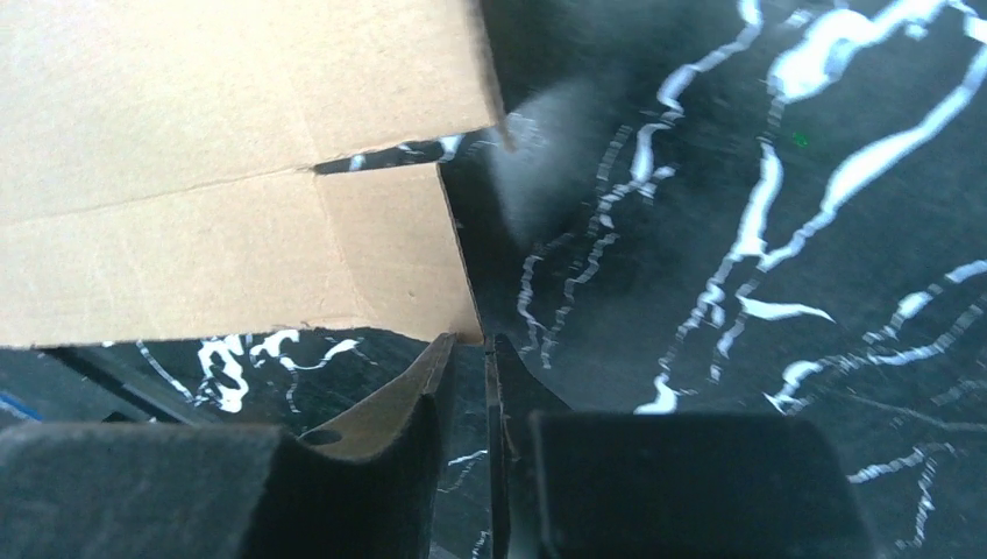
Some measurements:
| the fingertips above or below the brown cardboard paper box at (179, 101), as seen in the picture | below |
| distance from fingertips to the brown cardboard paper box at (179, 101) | 121 millimetres |
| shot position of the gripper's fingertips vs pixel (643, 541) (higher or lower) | higher |
